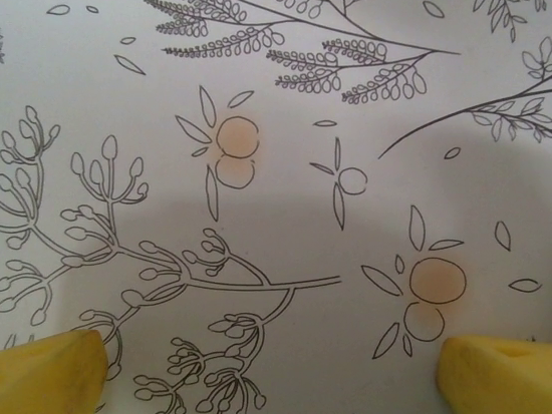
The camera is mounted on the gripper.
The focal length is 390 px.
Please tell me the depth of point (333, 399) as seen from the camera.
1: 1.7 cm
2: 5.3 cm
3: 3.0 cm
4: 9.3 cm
4: 9.3 cm
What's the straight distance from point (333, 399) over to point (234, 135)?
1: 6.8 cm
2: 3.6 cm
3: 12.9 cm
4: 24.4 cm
1: 6.8 cm
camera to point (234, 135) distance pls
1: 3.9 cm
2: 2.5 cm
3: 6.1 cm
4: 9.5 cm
4: 9.5 cm
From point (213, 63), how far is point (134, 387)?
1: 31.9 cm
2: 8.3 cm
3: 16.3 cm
2: 8.3 cm
